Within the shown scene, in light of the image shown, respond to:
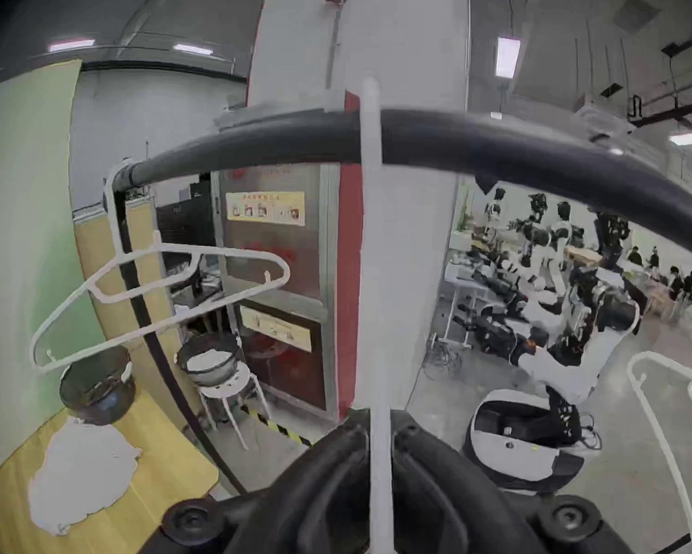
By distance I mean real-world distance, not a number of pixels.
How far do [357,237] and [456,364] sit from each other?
1.664m

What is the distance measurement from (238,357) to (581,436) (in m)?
1.948

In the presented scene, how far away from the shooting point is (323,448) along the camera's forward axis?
2.87 inches

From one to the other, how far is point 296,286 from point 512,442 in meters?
1.287

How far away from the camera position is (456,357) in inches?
84.90

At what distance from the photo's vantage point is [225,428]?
1428 millimetres

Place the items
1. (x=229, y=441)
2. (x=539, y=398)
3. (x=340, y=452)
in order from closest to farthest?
(x=340, y=452) → (x=539, y=398) → (x=229, y=441)

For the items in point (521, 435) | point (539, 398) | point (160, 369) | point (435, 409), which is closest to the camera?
point (160, 369)

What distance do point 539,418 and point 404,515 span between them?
1.638 m

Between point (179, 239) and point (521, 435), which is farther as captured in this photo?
point (179, 239)

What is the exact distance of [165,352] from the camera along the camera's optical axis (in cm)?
118.2

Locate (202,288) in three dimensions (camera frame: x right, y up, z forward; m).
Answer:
(-0.946, -0.058, 1.561)

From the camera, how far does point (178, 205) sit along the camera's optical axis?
1.331m

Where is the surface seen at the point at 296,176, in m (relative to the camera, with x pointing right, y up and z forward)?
(-0.182, 0.358, 0.885)

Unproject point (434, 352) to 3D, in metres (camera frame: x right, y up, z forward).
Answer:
(0.806, -0.683, 2.213)

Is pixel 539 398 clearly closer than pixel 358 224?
No

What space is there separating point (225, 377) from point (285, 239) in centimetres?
82.5

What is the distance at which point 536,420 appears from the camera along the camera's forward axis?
1.054m

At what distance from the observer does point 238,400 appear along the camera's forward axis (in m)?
1.611

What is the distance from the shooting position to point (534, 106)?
11.656ft

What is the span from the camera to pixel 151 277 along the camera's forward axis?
1.086m

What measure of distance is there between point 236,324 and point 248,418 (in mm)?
706

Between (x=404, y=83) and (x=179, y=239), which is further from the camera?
(x=179, y=239)
